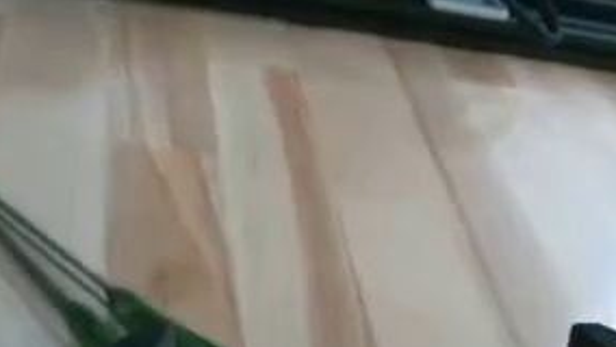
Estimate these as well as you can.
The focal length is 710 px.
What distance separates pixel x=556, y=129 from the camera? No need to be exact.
37 centimetres
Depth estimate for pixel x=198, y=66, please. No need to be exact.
33 centimetres
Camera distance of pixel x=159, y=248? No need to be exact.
24 centimetres
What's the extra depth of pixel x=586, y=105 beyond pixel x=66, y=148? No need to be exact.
13 centimetres
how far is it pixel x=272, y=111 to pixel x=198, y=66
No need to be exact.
4 centimetres
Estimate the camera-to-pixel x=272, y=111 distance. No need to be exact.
31 centimetres
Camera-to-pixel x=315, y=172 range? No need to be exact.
29 centimetres
